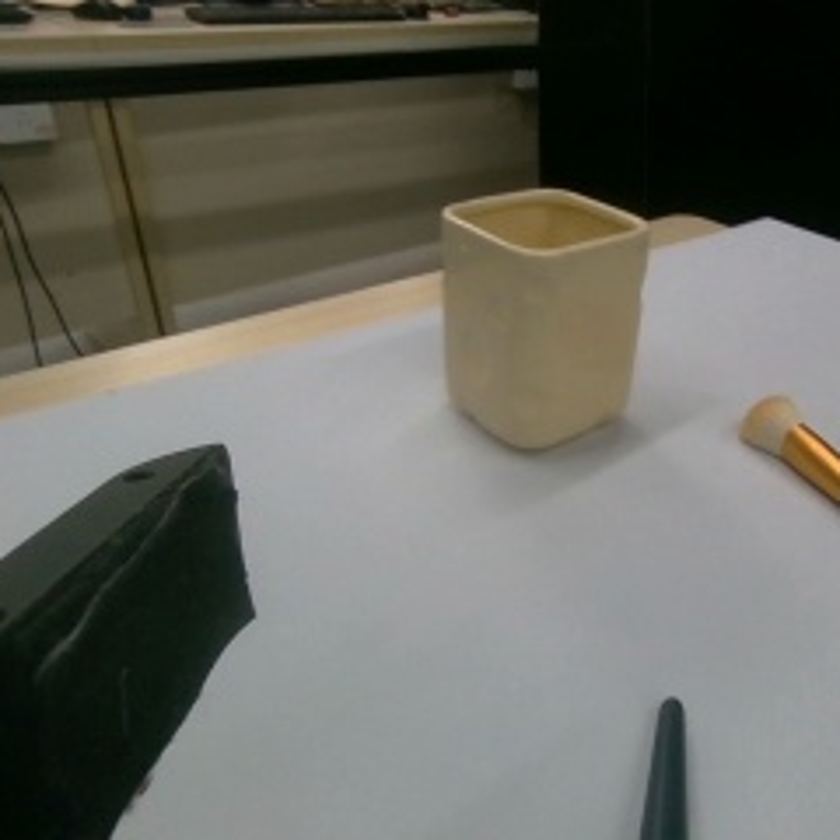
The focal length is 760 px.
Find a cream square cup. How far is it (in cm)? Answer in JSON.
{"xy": [561, 302], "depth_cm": 33.9}
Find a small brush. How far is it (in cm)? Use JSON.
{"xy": [771, 428], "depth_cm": 38.6}
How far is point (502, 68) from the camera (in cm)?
134.7
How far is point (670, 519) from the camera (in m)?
0.345
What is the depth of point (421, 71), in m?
1.224
